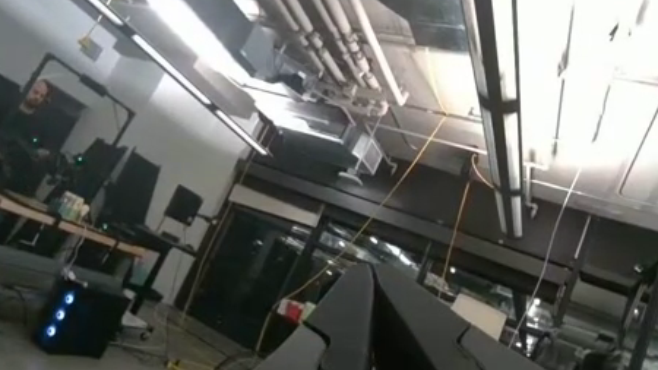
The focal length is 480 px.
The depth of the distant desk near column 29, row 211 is 10 ft.
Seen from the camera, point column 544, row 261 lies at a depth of 15 ft.
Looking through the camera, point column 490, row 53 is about 8 ft away.
